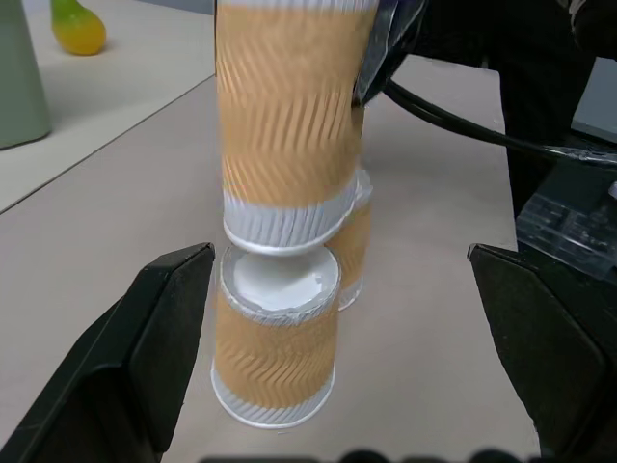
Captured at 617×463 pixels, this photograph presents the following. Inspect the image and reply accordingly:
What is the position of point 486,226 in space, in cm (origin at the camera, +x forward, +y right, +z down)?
(31.7, 14.8, -0.5)

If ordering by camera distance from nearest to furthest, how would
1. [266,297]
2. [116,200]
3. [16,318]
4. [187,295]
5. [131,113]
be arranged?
[187,295]
[266,297]
[16,318]
[116,200]
[131,113]

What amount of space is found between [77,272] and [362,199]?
190mm

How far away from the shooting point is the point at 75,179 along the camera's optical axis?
1.051ft

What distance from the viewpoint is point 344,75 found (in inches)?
4.71

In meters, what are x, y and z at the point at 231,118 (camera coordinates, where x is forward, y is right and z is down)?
(0.124, -0.025, -0.037)

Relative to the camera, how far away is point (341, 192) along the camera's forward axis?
143 millimetres

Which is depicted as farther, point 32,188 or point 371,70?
point 32,188

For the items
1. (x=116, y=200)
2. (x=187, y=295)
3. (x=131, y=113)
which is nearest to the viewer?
(x=187, y=295)

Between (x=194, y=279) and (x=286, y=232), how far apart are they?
0.053 meters

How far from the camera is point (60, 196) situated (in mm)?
303

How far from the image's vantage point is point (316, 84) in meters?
0.116

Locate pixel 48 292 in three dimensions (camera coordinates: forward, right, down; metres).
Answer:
(0.233, -0.160, 0.037)

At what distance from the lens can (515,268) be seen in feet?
0.270

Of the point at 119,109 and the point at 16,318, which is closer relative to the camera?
the point at 16,318

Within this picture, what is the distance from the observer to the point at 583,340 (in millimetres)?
62

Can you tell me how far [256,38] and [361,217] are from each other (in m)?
0.122

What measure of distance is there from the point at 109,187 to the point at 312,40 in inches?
10.49

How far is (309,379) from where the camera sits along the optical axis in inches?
6.94

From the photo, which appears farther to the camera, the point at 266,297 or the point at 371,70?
the point at 266,297

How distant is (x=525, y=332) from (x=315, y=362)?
110 millimetres

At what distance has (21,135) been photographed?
0.346m

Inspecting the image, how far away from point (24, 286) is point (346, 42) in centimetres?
24.2
